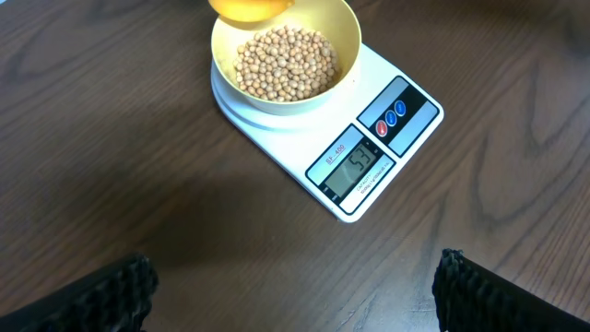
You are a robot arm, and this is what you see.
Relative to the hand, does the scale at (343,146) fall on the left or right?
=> right
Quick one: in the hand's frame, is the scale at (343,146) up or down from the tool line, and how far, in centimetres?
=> 3.1 down
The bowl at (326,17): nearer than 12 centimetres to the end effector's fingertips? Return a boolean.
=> false
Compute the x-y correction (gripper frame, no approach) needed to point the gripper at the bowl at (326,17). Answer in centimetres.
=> 2.7 right, then 7.5 up
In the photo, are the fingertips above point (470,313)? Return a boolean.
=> true
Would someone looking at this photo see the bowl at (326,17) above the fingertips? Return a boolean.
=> true
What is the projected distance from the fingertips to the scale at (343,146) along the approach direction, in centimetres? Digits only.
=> 18.1
